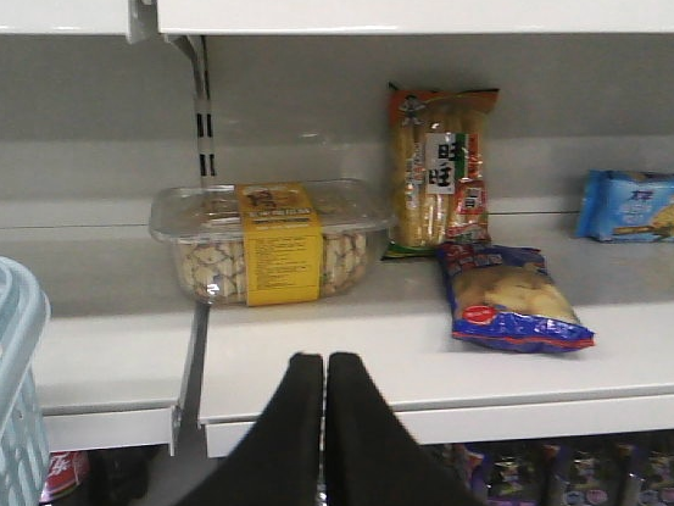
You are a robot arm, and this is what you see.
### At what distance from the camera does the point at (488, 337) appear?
approx. 51.8 cm

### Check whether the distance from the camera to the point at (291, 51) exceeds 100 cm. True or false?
false

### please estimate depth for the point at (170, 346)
approx. 54.2 cm

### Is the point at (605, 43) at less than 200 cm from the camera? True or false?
true

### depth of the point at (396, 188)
approx. 71.7 cm

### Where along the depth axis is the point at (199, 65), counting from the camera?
approx. 69.1 cm

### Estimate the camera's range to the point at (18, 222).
approx. 75.1 cm

